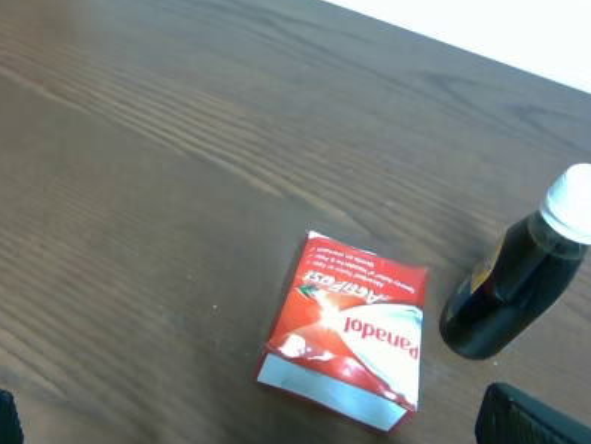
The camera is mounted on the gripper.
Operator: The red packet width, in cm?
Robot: Approx. 6.7 cm.
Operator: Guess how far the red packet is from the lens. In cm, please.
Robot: Approx. 22.0 cm.
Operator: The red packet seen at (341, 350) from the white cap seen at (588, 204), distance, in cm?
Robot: Approx. 11.9 cm.
